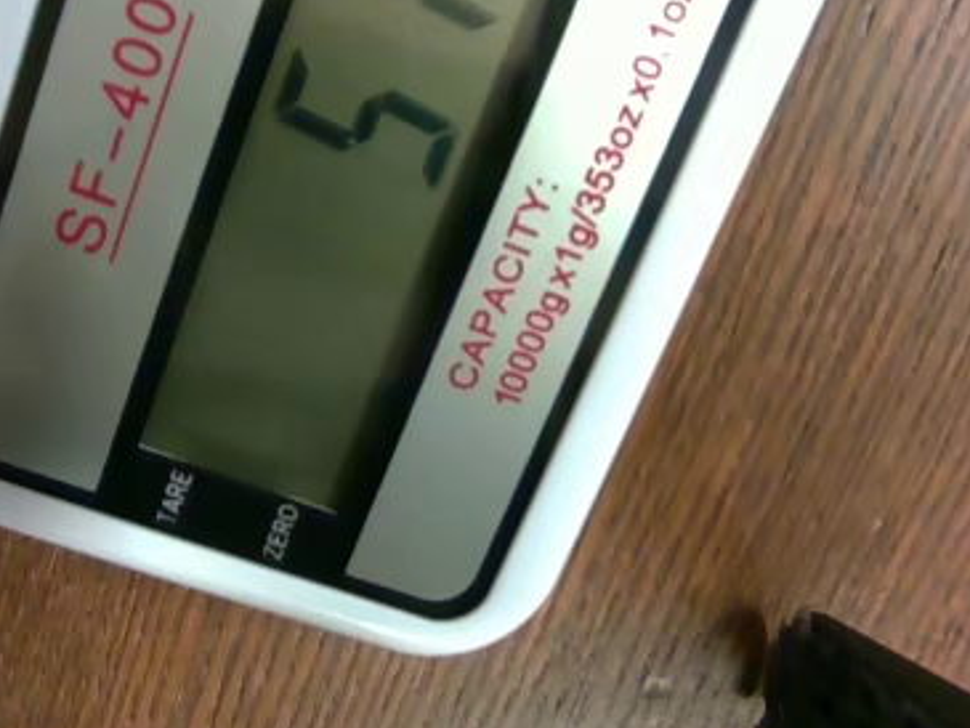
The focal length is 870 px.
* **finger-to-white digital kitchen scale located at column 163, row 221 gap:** 2 inches
